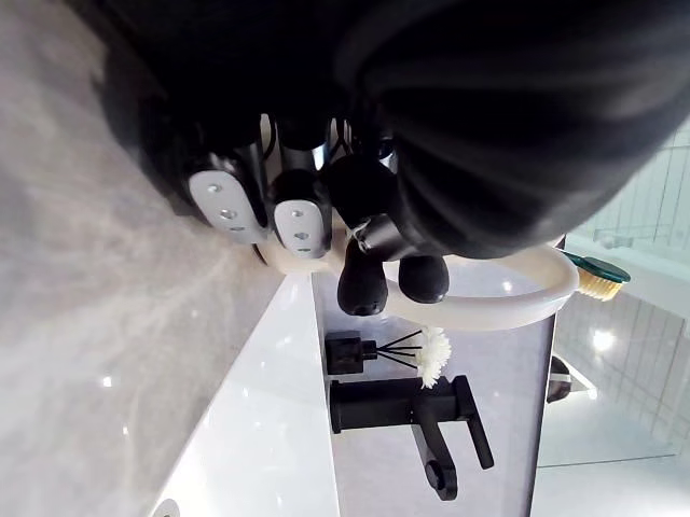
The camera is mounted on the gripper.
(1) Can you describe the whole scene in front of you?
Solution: The view is turned sideways and shows a washbasin area with a black faucet, a glossy white basin and a grey marbled surface. A small black bottle with dark sticks and a white flower is beside the faucet, and a thick white loop and a brush with pale bristles are nearby. Dark gripper parts with grey pads fill much of the top of the view.
(2) Point (x=127, y=39) and point (x=239, y=333): which of them is farther from the lens?
Solution: point (x=239, y=333)
(3) For point (x=403, y=176) and the spot seen at (x=506, y=308), whose distance to the camera is larger?
Solution: the spot seen at (x=506, y=308)
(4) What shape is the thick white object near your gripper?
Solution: A rounded, curved loop
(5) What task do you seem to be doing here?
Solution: Handling or tidying items at a washbasin
